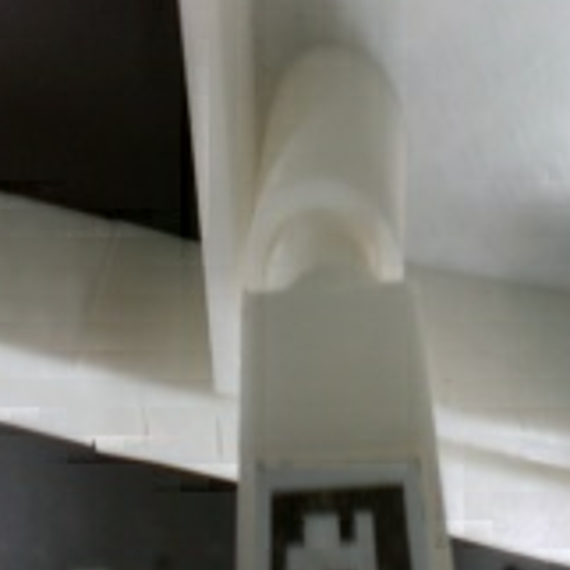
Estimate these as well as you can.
Q: distance between the post @ (x=334, y=387) and the surface at (x=44, y=93)? I need it in millimeters. Answer in a sentence. The 3D distance between the post @ (x=334, y=387) and the surface at (x=44, y=93) comes to 104 mm.
Give me the range from the camera to the post @ (x=334, y=387). I need it in millimeters. Answer in a sentence. Relative to the camera, the post @ (x=334, y=387) sits at a depth of 79 mm.
Figure out whether the surface at (x=132, y=472) or the surface at (x=302, y=83) is nearer the camera. Answer in a sentence. Of the surface at (x=302, y=83) and the surface at (x=132, y=472), the one in front from the camera's view is the surface at (x=302, y=83).
Looking at this photo, is the surface at (x=44, y=93) farther from the camera than the surface at (x=398, y=58)? Reply YES or NO. YES
How far is the surface at (x=529, y=221) from where the picture was taken? I need it in millimeters. Answer in a sentence. From the viewpoint of this photo, the surface at (x=529, y=221) is 137 mm away.
Please report the distance between the lens and the surface at (x=447, y=380). I need it in millimeters. Answer in a sentence. The z-distance from the camera to the surface at (x=447, y=380) is 134 mm.
If I'm looking through this camera, how far away is the surface at (x=408, y=412)? I need it in millimeters. Answer in a sentence. Looking through the camera, the surface at (x=408, y=412) is about 78 mm away.
Length of the straight line joining the surface at (x=447, y=380) and the surface at (x=132, y=472)? I need it in millimeters. Answer in a sentence. The estimated distance from the surface at (x=132, y=472) to the surface at (x=447, y=380) is 135 mm.
